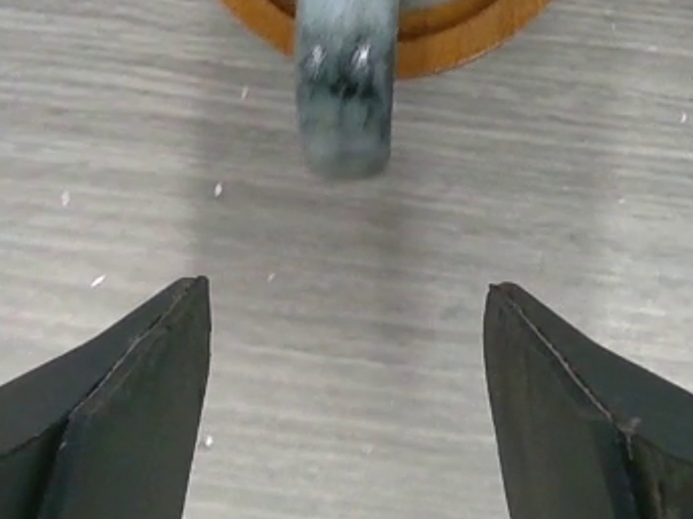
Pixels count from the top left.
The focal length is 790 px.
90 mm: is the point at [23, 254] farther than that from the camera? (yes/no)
Yes.
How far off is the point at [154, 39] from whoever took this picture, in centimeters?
Approx. 21.2 cm.
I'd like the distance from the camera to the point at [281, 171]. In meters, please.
Approx. 0.214 m.
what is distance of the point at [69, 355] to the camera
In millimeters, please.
Approx. 106 mm.
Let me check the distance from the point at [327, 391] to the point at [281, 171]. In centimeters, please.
Approx. 6.2 cm.
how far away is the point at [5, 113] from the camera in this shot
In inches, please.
Approx. 8.5 in.
